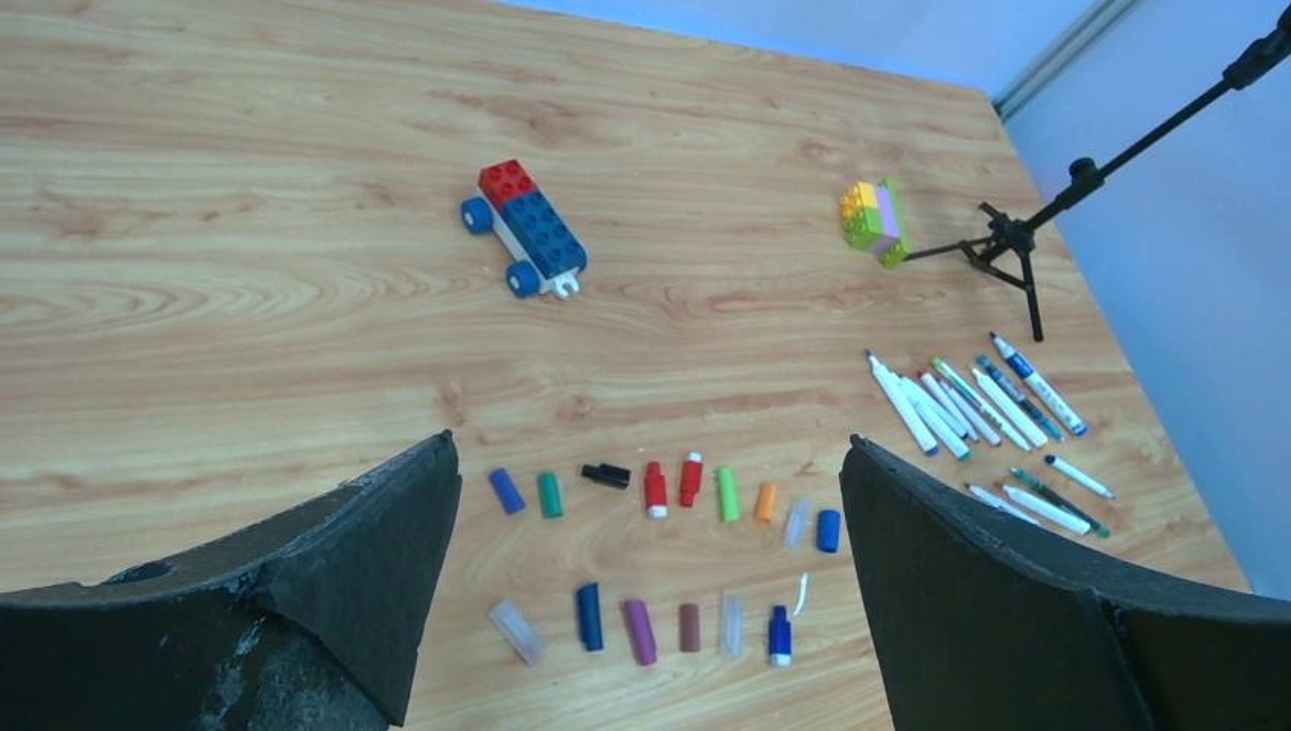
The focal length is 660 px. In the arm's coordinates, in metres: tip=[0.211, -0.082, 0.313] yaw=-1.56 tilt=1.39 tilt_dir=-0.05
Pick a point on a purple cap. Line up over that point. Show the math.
Purple cap: pixel (634, 608)
Going straight down, the gripper lands at: (478, 620)
Offset right in the picture ≈ 0.098 m
Offset up in the picture ≈ 0.012 m
Picture right, in the arm's axes = (cos(yaw), sin(yaw)) = (cos(-1.56), sin(-1.56)) = (0.011, -1.000)
Picture up, in the arm's axes = (-sin(yaw), cos(yaw)) = (1.000, 0.011)
Move = offset right × picture right + offset up × picture up = 0.098 × (0.011, -1.000) + 0.012 × (1.000, 0.011) = (0.013, -0.098) m
Target = tip + move = (0.211, -0.082) + (0.013, -0.098) = (0.224, -0.180) m
Distance to move = √(0.013² + (-0.098)²) = 0.099 m
Already lined up (within 0.02 m)? 0.099 ≥ 0.02, so no
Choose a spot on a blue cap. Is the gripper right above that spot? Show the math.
Blue cap: pixel (827, 521)
Going straight down, the gripper lands at: (478, 620)
Offset right in the picture ≈ 0.255 m
Offset up in the picture ≈ 0.086 m
Picture right, in the arm's axes = (cos(yaw), sin(yaw)) = (cos(-1.56), sin(-1.56)) = (0.011, -1.000)
Picture up, in the arm's axes = (-sin(yaw), cos(yaw)) = (1.000, 0.011)
Move = offset right × picture right + offset up × picture up = 0.255 × (0.011, -1.000) + 0.086 × (1.000, 0.011) = (0.089, -0.254) m
Target = tip + move = (0.211, -0.082) + (0.089, -0.254) = (0.300, -0.336) m
Distance to move = √(0.089² + (-0.254)²) = 0.269 m
Lined up (within 0.02 m)? 0.269 ≥ 0.02, so no
